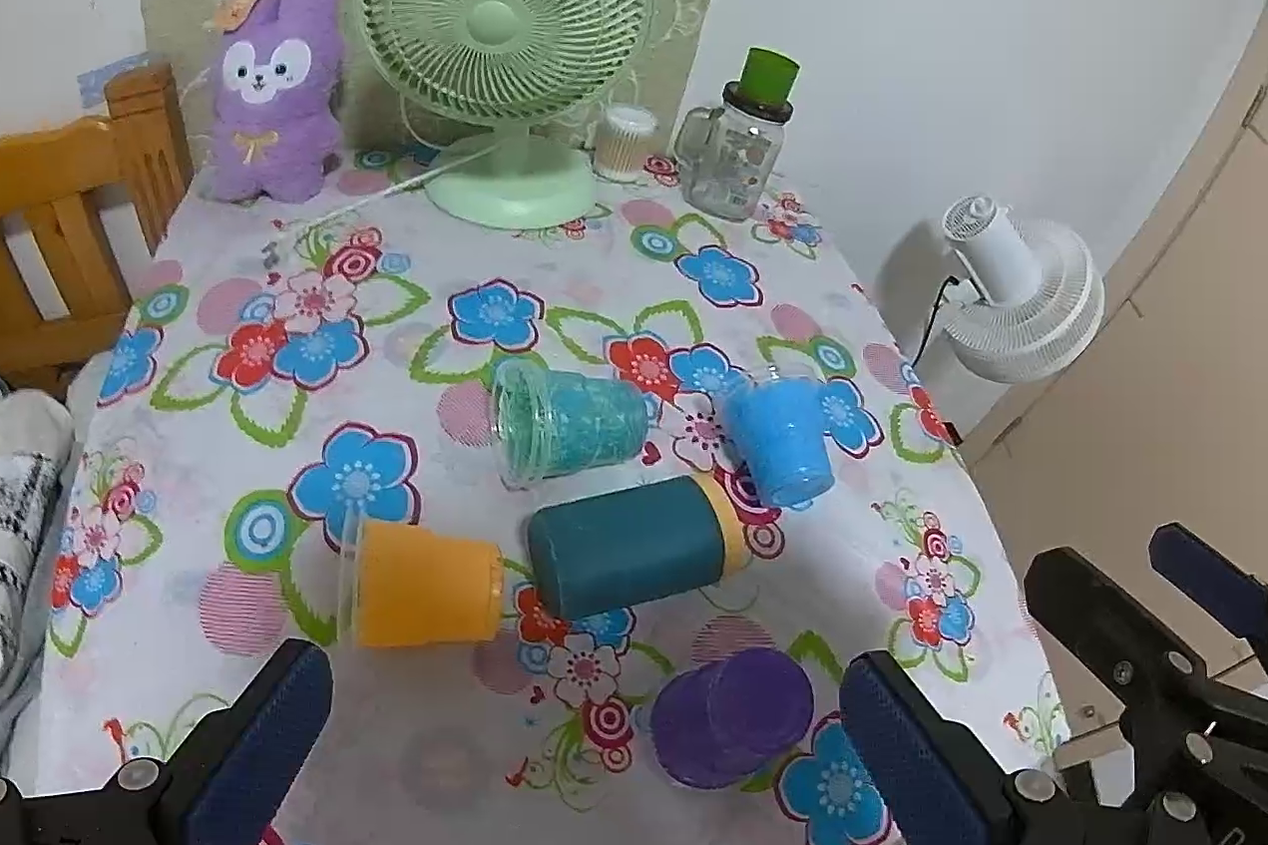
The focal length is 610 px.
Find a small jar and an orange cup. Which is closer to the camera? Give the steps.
Small jar: at (624, 141), depth ~ 57.2 cm
Orange cup: at (422, 598), depth ~ 27.6 cm
Comparison: 27.6 < 57.2
Answer: orange cup
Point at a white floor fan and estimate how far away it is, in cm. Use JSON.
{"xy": [1021, 298], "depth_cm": 68.5}
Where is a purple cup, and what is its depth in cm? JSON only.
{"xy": [731, 717], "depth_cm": 24.7}
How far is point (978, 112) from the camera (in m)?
0.641
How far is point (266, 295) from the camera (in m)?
0.440
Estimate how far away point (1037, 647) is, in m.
0.379
